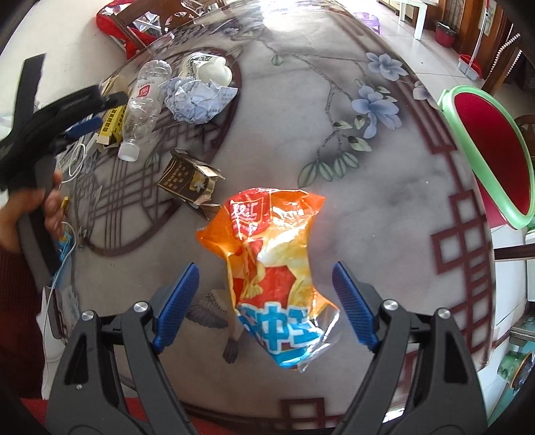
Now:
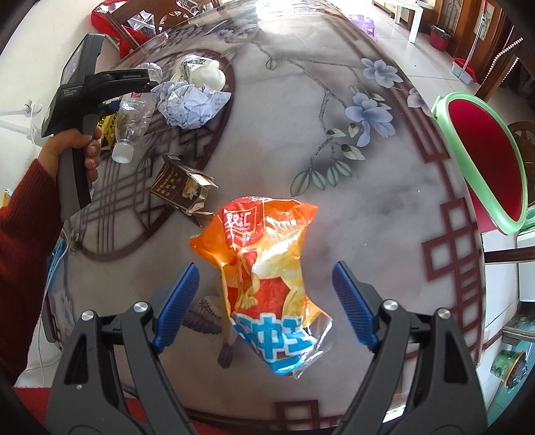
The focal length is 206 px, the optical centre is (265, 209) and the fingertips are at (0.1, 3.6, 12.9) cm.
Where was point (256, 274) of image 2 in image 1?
[261, 262]
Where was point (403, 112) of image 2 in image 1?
[409, 104]
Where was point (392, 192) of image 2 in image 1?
[400, 184]
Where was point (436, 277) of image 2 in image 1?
[446, 270]
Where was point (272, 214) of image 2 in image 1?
[278, 204]
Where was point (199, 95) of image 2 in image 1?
[206, 90]
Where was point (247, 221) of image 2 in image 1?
[253, 211]
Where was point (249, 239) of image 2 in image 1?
[255, 229]
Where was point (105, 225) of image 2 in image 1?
[113, 220]
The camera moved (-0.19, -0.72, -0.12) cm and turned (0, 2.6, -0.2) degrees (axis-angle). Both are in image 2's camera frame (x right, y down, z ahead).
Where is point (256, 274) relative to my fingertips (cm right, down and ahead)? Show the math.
Same point in image 1: (261, 262)
Lens distortion: small
With the camera's turn undone = (261, 262) rotated by (0, -2.6, 0.2) degrees = (251, 262)
Shift in y = 262 − 274 = -12 px
Pixels from centre = 262 − 209 = 53 px
Depth = (focal length × move down − pixels from centre × move ahead) ÷ shift = (206 × (-0.72) − 53 × (-0.12)) ÷ (-12) = (-148.32 − (-6.36)) ÷ (-12) = -141.96 ÷ (-12) = 11.8 cm
Right of the camera = (x − centre x) × depth ÷ focal length = (256 − 265) × 11.8 ÷ 206 = -0.5 cm
Down from the camera = (y − centre y) × depth ÷ focal length = (274 − 209) × 11.8 ÷ 206 = 3.7 cm
Offset = (right, down, depth) − fingertips = (-0.5, 3.7, 11.8) − (0.1, 3.6, 12.9) = (-0.6, 0.1, -1.1) cm
Between the fingers? yes
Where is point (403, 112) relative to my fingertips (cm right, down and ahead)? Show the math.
Same point in image 1: (409, 104)
Lens distortion: too large to triangulate
Depth by eye ≈ 17.5 cm
Right of the camera ≈ 15.5 cm
Down from the camera ≈ -11.0 cm
Offset = (right, down, depth) − fingertips = (15.5, -11.0, 17.5) − (0.1, 3.6, 12.9) = (15.4, -14.6, 4.6) cm
Between the fingers? no
